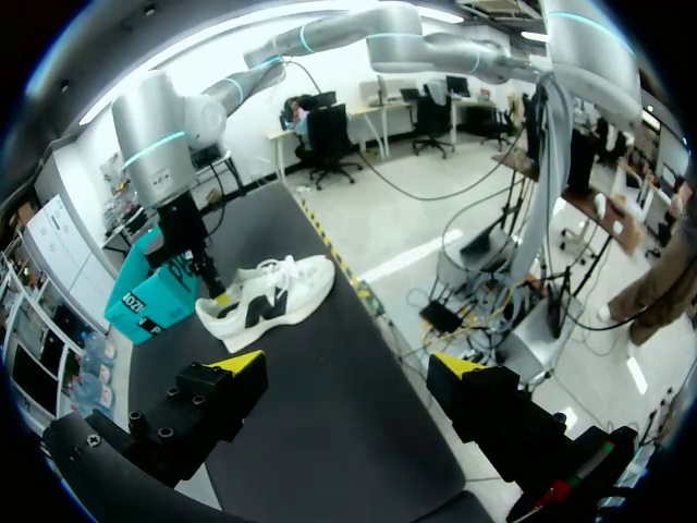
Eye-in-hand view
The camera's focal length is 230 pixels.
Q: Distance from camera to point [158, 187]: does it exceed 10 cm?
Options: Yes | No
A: Yes
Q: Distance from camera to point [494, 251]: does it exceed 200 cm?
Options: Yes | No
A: No
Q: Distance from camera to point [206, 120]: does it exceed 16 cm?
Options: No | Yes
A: Yes
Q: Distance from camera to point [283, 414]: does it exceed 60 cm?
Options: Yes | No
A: No
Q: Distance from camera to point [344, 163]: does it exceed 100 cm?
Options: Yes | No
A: Yes
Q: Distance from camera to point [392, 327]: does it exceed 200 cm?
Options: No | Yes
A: No
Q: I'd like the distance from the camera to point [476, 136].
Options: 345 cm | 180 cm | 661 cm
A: 345 cm
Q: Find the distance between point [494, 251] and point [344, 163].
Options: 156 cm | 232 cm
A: 232 cm
